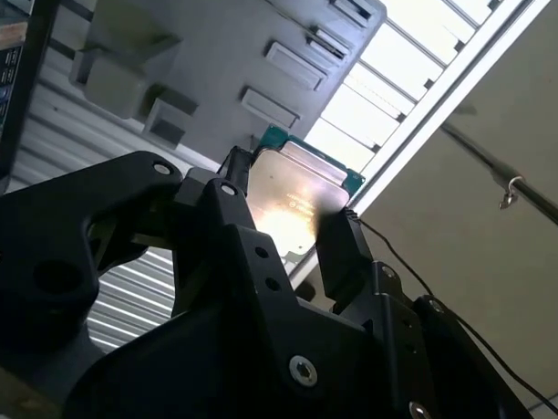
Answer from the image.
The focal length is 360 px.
Input: Estimate, in the real 3D scene, the distance from point (302, 60) to point (375, 291). A rough figure will do.
Output: 268mm
Input: Is the distance from the camera to point (375, 291) smaller than the distance from the camera to point (506, 266)?
Output: yep
Input: How far from point (223, 259) is point (222, 384)? A rough figure will do.
Output: 29mm
